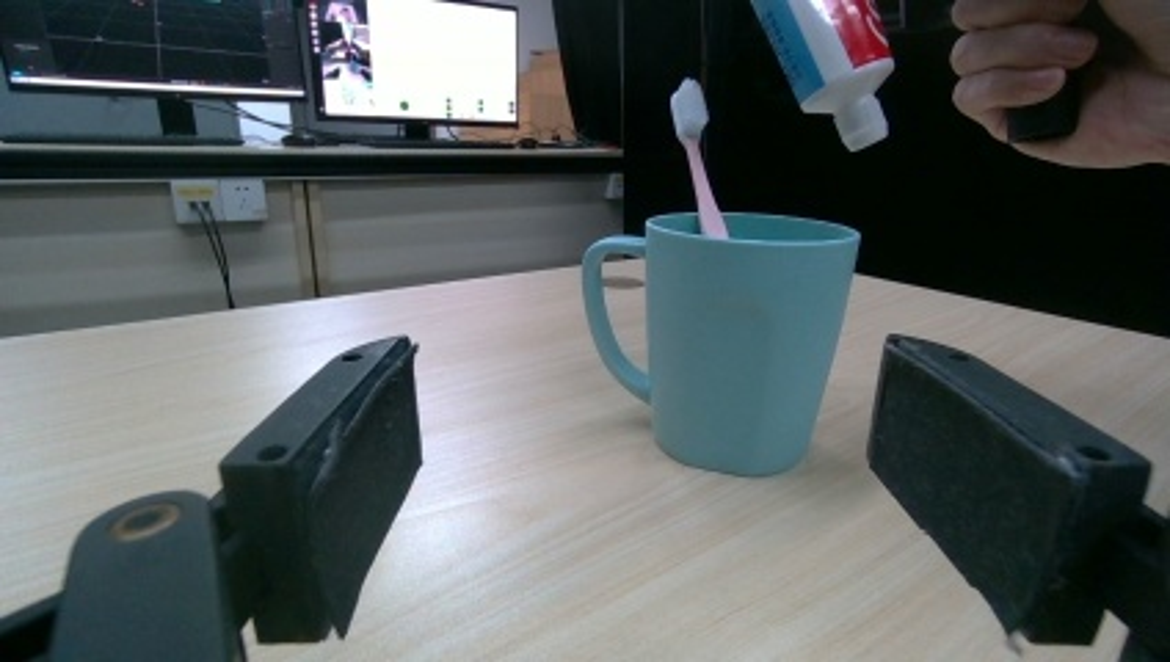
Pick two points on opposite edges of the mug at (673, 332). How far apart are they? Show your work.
True size ≈ 11.0 cm
Edge pixels: (588, 320), (831, 355)
Size in the image = sqrt((831 - 588)^2 + (355 - 320)^2) = 246 px
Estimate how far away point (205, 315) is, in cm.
44.4
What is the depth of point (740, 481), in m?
0.251
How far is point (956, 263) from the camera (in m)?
1.176
